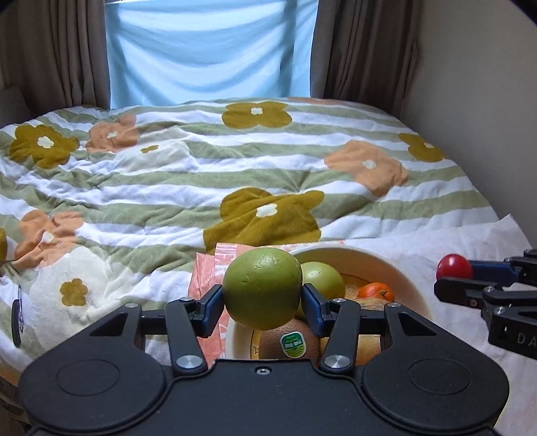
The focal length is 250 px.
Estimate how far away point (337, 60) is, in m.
1.072
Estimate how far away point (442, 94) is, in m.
0.855
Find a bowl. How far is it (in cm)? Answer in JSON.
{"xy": [351, 261], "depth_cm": 24.9}
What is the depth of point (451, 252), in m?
0.292
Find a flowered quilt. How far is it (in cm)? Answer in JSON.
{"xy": [110, 200], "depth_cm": 61.1}
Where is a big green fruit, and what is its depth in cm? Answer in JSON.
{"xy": [261, 285], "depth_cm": 12.6}
